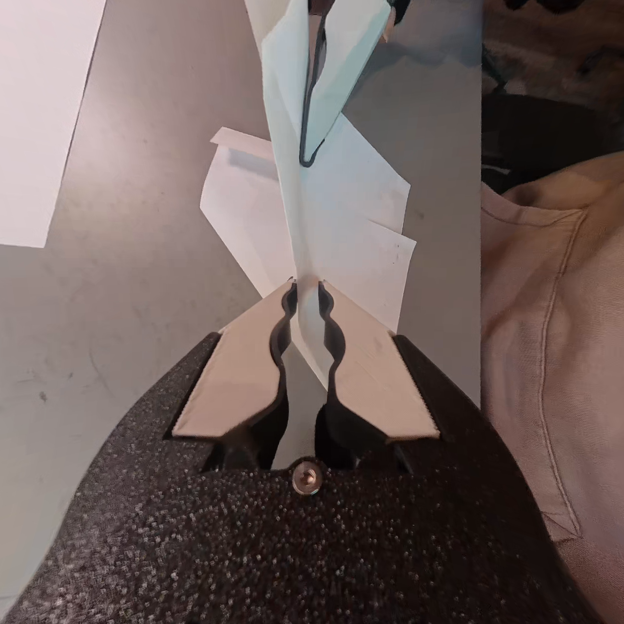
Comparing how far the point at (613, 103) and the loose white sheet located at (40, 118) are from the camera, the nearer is the loose white sheet located at (40, 118).
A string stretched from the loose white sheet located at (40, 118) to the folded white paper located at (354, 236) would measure 217 mm.
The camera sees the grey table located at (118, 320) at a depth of 155 mm.
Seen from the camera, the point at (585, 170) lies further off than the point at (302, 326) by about 89 mm.
